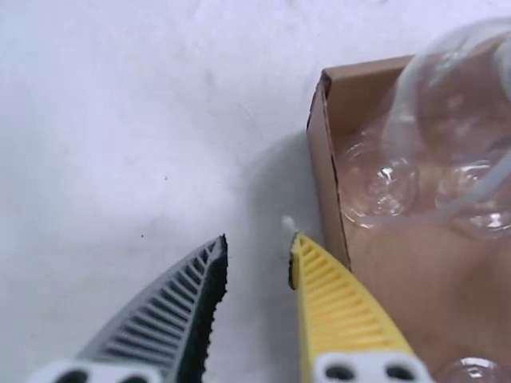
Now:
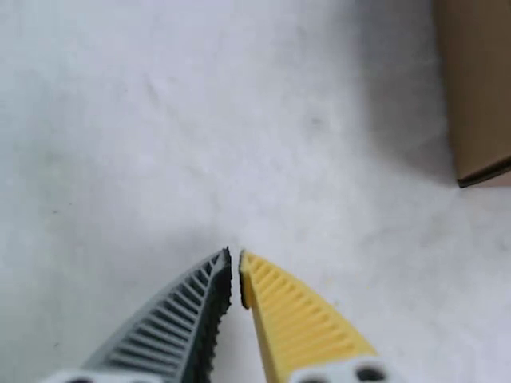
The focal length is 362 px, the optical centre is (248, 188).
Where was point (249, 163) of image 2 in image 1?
out of view
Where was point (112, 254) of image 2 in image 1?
out of view
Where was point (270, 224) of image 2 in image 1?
out of view
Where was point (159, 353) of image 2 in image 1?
on the gripper
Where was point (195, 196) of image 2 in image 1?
out of view
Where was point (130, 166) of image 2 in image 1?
out of view
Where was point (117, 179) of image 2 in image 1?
out of view
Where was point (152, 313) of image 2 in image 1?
on the gripper
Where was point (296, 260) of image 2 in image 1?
out of view
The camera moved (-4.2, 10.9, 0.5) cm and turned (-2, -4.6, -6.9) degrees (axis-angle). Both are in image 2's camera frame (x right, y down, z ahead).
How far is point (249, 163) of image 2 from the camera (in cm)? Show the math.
Same point in image 1: out of view, so can't triangulate
Depth ≈ 18.5 cm
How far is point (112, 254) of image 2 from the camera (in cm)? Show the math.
Same point in image 1: out of view, so can't triangulate
Depth ≈ 18.5 cm
